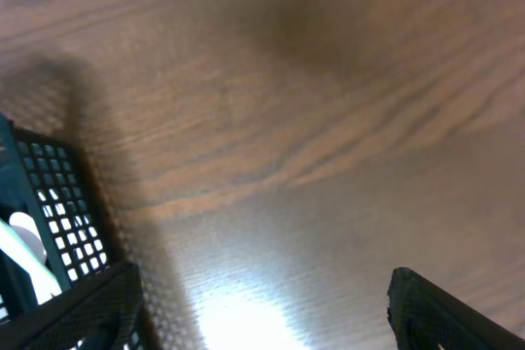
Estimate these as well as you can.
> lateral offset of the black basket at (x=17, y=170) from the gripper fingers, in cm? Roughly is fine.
left: 16 cm
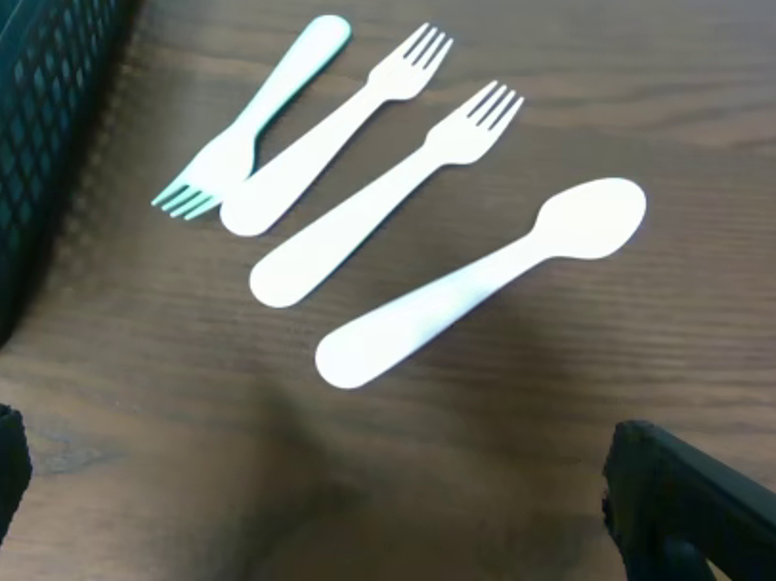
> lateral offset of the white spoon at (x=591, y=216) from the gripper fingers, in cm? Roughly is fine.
right: 12 cm
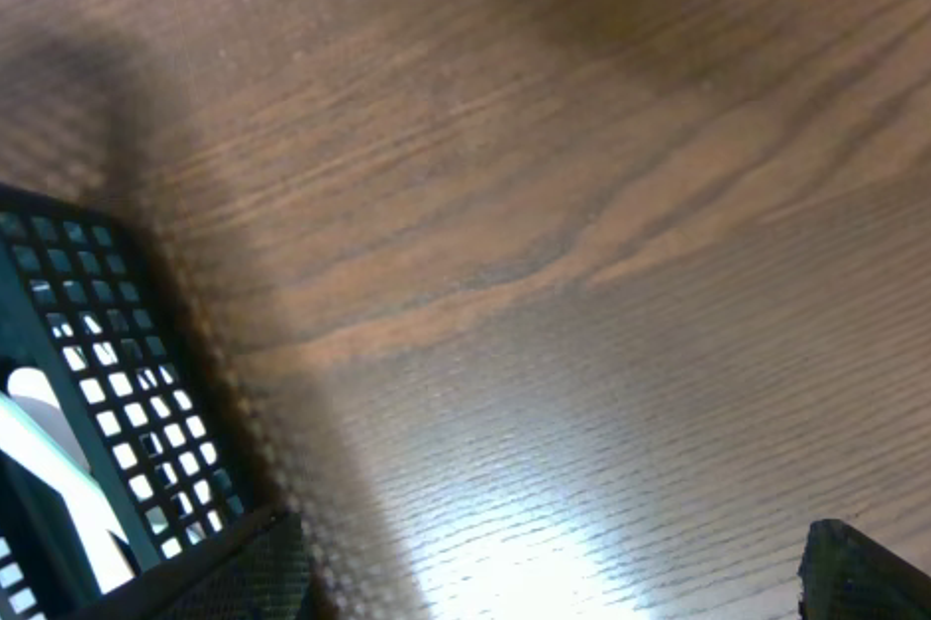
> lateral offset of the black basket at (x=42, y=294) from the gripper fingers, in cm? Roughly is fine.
left: 17 cm
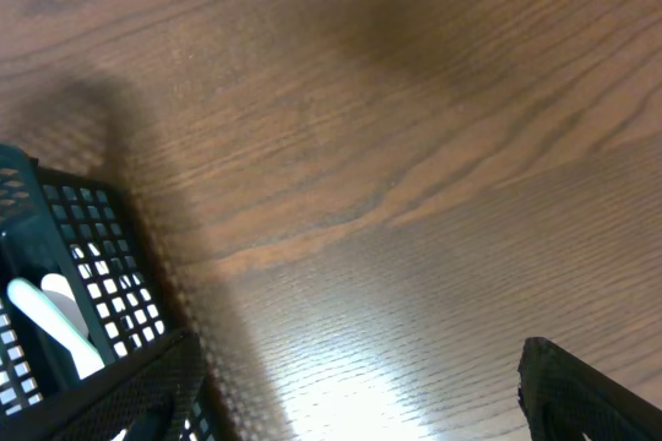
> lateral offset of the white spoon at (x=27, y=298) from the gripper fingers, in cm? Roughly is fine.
left: 23 cm
